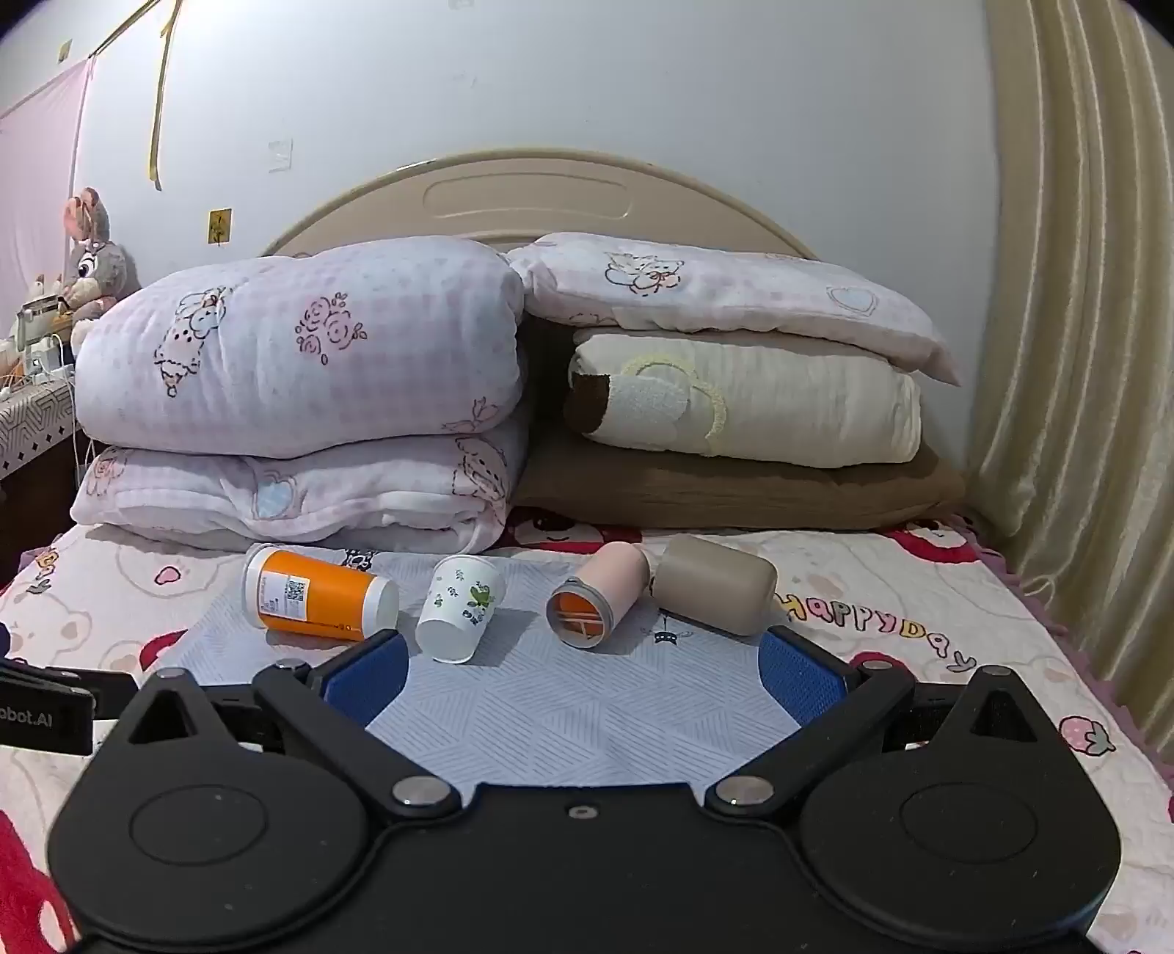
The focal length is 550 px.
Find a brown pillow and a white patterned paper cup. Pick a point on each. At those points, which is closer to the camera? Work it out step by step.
Brown pillow: at (588, 481), depth ≈ 68.0 cm
White patterned paper cup: at (467, 591), depth ≈ 45.4 cm
Compare the depths: 45.4 < 68.0
Answer: white patterned paper cup
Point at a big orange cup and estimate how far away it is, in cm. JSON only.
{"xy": [291, 591], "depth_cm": 42.3}
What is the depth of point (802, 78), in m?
0.814
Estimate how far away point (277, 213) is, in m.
0.980
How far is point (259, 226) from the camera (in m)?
0.994
